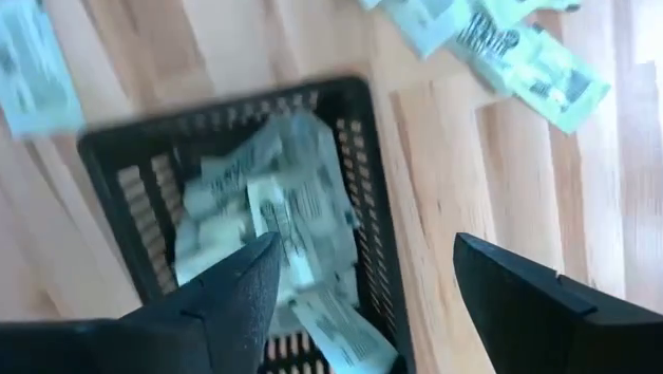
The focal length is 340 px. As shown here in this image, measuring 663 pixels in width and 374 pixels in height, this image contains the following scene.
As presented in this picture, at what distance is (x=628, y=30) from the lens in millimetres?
190

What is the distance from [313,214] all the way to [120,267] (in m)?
0.121

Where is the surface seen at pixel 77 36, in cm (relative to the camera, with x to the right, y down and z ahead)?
(-12.1, -7.2, 16.5)

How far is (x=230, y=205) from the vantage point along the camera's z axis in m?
0.161

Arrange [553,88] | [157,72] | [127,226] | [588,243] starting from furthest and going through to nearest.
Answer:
[588,243]
[553,88]
[157,72]
[127,226]

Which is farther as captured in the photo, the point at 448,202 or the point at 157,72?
the point at 448,202

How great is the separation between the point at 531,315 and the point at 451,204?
5.68 inches

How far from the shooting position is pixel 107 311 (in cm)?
20.5

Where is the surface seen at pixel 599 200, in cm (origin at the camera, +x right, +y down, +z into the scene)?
(17.6, 0.9, 21.8)

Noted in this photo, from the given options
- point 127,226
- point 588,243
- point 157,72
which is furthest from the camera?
point 588,243

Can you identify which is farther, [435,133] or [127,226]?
[435,133]

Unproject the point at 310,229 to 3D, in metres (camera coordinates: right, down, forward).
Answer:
(-0.010, 0.021, 0.168)

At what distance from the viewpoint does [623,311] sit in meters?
0.058

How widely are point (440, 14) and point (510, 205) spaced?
0.122 m

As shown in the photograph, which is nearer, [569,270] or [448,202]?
[448,202]

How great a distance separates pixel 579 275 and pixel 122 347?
0.279 m

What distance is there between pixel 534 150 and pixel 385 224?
4.56 inches

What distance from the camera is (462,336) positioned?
0.237 m

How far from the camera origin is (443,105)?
0.192m

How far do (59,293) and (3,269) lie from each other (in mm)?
30

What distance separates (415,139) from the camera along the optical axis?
0.642ft

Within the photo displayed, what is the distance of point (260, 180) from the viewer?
6.37 inches

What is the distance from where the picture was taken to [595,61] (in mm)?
193
